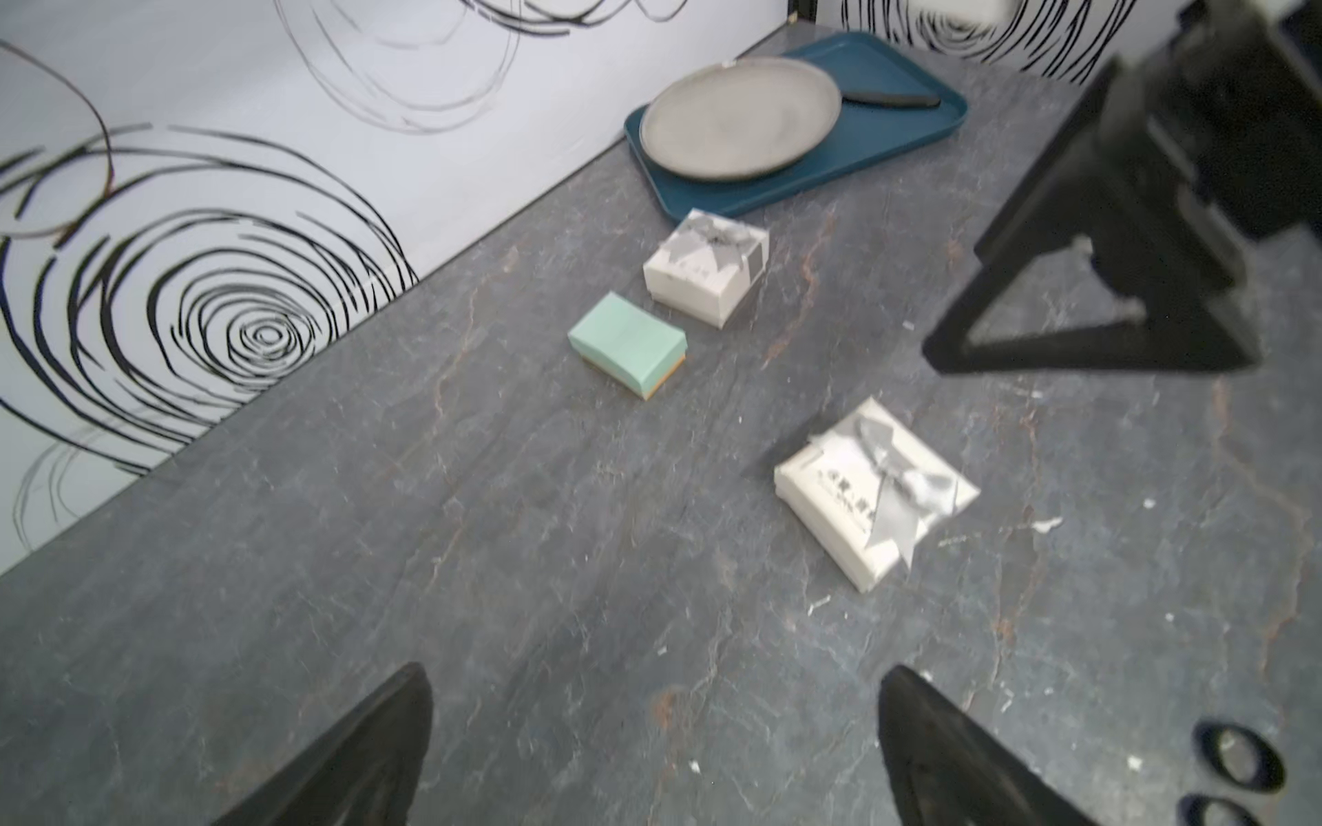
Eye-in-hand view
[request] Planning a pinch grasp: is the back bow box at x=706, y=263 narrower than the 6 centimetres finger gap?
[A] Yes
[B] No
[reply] B
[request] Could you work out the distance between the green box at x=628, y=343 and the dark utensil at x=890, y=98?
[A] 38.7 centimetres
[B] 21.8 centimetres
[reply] A
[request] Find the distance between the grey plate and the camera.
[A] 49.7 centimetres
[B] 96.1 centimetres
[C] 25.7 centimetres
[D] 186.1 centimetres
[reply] A
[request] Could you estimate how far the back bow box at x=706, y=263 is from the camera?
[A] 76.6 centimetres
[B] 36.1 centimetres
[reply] B
